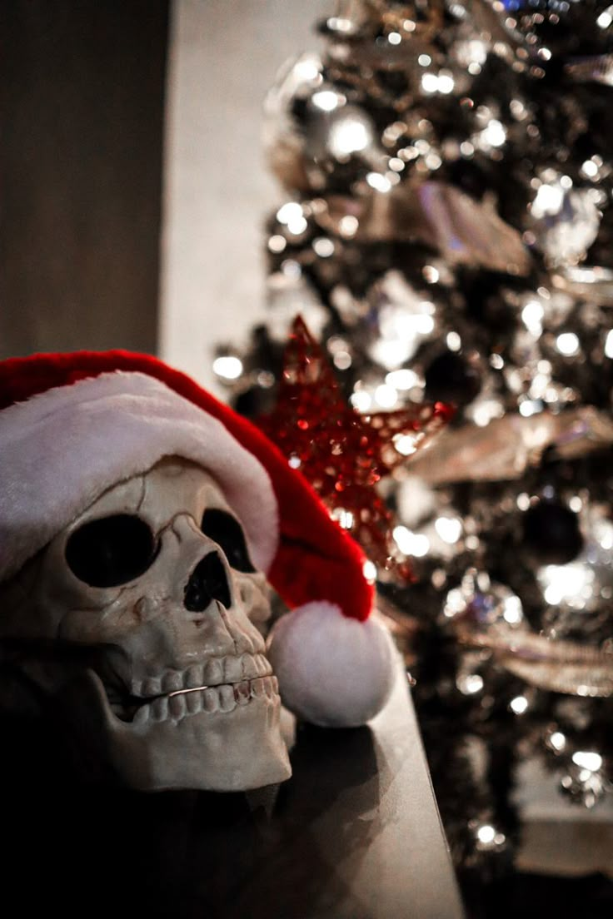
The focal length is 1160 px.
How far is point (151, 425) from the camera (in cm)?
62.3
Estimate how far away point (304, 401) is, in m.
0.794
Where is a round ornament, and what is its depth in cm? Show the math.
Pixel: (552, 533)
Edge pixels: (536, 504), (568, 562)
Size in pixels = √((568 - 536)² + (562 - 504)²) = 66 px
True size ≈ 5.9 cm
Depth = focal length · true size / size in pixels = 1160 · 5.9 / 66 = 103.7 cm
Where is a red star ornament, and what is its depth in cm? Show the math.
Pixel: (346, 447)
Edge pixels: (292, 325), (410, 579)
Size in pixels = √((410 - 292)² + (579 - 325)²) = 280 px
True size ≈ 18.7 cm
Depth = focal length · true size / size in pixels = 1160 · 18.7 / 280 = 77.5 cm
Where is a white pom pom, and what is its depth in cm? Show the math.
Pixel: (331, 665)
Edge pixels: (278, 620), (381, 707)
Size in pixels = √((381 - 278)² + (707 - 620)²) = 135 px
True size ≈ 7.8 cm
Depth = focal length · true size / size in pixels = 1160 · 7.8 / 135 = 67.0 cm
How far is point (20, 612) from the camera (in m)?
0.599
